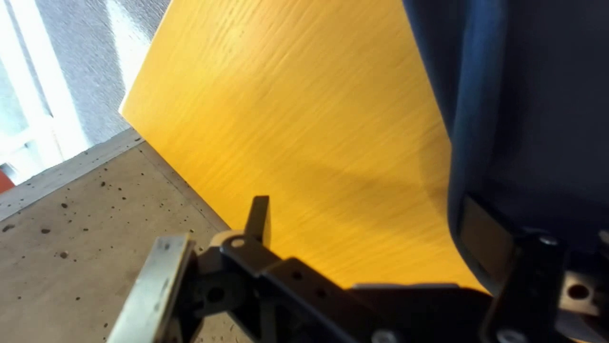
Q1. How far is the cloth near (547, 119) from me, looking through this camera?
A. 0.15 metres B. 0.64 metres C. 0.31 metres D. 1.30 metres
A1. A

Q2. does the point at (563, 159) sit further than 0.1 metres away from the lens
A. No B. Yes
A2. B

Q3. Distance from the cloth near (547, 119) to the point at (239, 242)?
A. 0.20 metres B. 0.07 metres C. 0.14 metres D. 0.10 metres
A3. C

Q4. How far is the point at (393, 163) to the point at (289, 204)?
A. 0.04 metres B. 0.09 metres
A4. B

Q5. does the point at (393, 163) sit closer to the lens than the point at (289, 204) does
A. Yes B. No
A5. A

